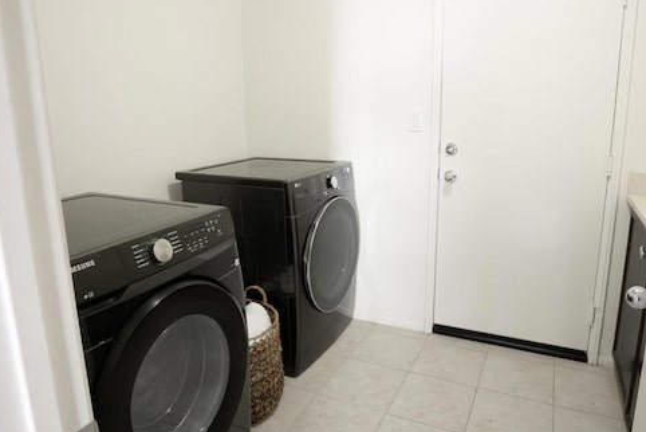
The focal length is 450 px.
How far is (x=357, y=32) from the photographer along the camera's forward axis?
2328 mm

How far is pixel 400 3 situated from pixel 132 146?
4.75 ft

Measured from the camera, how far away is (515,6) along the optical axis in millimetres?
1982

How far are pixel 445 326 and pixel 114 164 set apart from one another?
1.87 metres

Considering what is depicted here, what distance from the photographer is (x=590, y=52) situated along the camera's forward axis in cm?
190

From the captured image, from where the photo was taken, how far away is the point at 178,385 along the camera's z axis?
1360 mm

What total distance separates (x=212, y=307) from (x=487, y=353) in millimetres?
1622

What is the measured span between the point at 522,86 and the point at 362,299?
1.46 meters

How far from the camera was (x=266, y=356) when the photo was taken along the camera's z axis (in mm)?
1825

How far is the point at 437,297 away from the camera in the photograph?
2.50 metres

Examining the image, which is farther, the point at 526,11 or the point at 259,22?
the point at 259,22

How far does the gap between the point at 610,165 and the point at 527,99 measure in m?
0.47

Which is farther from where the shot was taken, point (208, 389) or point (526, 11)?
point (526, 11)

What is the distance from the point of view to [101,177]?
74.7 inches

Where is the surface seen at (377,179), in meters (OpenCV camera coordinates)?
(0.30, -0.21, 2.48)

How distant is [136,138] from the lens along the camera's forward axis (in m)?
2.03

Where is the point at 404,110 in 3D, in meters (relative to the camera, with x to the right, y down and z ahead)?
(0.43, -0.55, 2.32)

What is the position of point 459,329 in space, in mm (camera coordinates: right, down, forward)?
(759, 627, 2497)

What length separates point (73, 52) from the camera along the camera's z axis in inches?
68.1

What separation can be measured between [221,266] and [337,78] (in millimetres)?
1434

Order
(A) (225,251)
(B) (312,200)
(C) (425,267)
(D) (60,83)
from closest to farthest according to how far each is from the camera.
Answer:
1. (A) (225,251)
2. (D) (60,83)
3. (B) (312,200)
4. (C) (425,267)

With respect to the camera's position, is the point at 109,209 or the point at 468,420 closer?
the point at 109,209

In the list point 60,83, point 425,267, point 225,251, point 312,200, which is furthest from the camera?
point 425,267
